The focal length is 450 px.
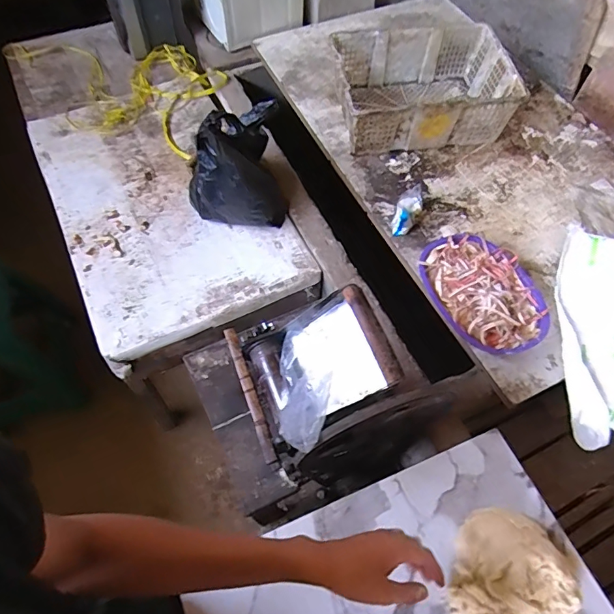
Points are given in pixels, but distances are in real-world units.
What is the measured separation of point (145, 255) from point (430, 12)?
1.390m

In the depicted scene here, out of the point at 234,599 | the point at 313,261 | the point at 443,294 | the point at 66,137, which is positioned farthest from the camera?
the point at 66,137

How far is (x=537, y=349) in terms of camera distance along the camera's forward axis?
0.981m

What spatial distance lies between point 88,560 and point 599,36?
5.524 feet

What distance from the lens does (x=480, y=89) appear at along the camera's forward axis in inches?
54.29

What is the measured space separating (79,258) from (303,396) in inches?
30.75

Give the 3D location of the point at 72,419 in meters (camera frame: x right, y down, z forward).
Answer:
(-0.753, 0.361, 1.460)

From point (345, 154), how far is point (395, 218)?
289mm

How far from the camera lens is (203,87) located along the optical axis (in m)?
1.509

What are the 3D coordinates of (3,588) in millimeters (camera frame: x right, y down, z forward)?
(-176, 163, 263)

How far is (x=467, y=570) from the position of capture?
57.2cm

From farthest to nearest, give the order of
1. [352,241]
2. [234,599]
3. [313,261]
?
[352,241]
[313,261]
[234,599]

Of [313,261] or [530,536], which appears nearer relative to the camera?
[530,536]

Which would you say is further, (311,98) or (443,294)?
(311,98)

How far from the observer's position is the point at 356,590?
45.2cm

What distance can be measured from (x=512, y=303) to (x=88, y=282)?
3.196 feet

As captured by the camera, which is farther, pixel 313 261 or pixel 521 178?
pixel 521 178

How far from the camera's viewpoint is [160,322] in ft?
3.423

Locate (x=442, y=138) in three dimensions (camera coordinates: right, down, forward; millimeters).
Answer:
(385, -478, 1289)

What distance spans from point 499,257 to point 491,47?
72.8cm

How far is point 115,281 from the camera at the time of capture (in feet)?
3.611

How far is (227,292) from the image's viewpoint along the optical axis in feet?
3.579

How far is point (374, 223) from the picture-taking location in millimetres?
1180
